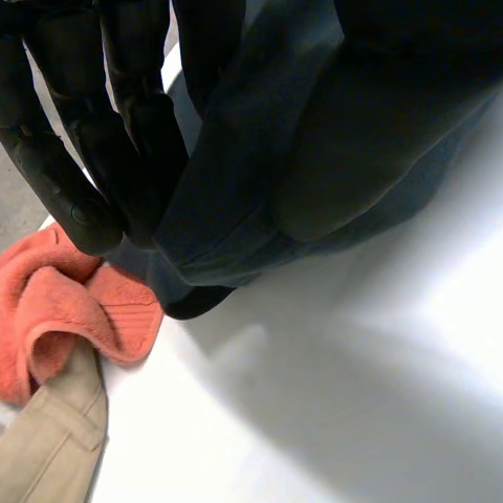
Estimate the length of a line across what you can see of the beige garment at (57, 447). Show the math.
True size ≈ 6.5 cm
Opposite edges: (16, 418), (95, 475)
Size in the image = √((95 − 16)² + (475 − 418)²) = 97 px
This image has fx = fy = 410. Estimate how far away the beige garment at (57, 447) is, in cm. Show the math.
Distance = focal length × true size ÷ size in the image = 410 × 6.5 ÷ 97 = 27.5 cm
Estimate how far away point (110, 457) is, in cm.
25.9
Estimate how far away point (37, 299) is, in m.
0.292
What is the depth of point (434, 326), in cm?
20.3
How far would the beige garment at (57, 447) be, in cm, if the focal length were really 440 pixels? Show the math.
Distance = focal length × true size ÷ size in the image = 440 × 6.5 ÷ 97 = 29.5 cm
